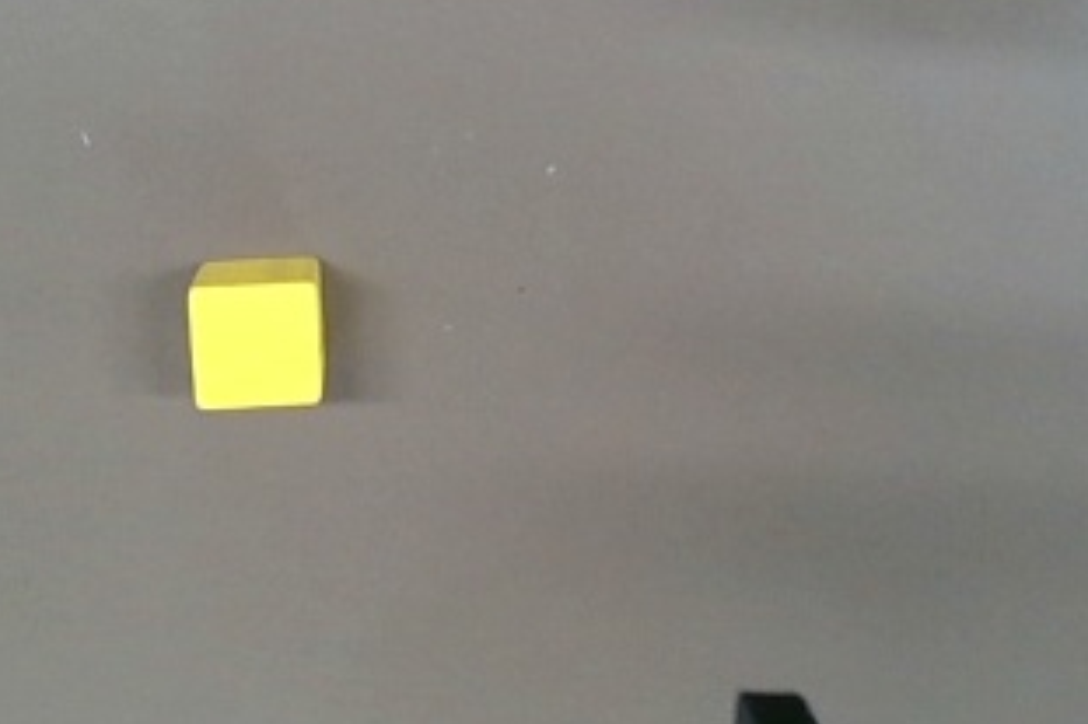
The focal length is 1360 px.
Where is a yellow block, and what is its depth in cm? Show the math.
Location: (257, 313)
Opposite edges: (257, 260), (257, 407)
Span in the image = 407 − 260 = 147 px
Real span ≈ 5.8 cm
Depth = focal length × real span / span in the image = 1360 × 5.8 / 147 = 53.7 cm
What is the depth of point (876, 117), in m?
0.562
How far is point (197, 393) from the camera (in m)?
0.524
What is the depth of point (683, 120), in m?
0.560
